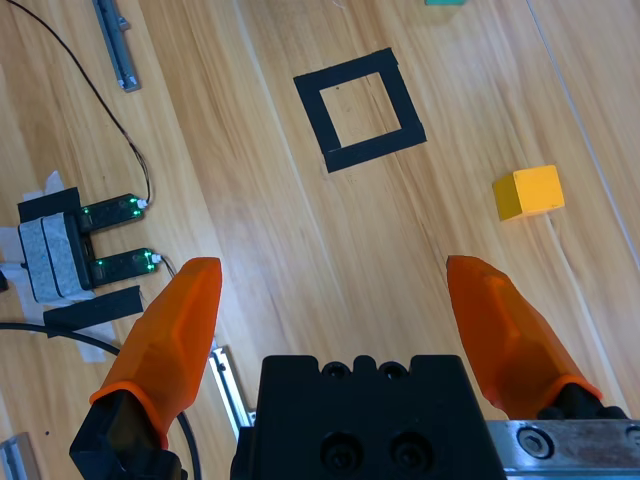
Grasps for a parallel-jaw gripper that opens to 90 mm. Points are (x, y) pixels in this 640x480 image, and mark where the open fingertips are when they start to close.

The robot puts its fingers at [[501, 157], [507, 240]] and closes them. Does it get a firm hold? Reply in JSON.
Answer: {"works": true}

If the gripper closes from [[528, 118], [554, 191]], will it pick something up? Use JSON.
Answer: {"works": false, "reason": "slips"}

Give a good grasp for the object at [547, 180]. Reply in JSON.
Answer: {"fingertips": [[507, 158], [534, 233]]}

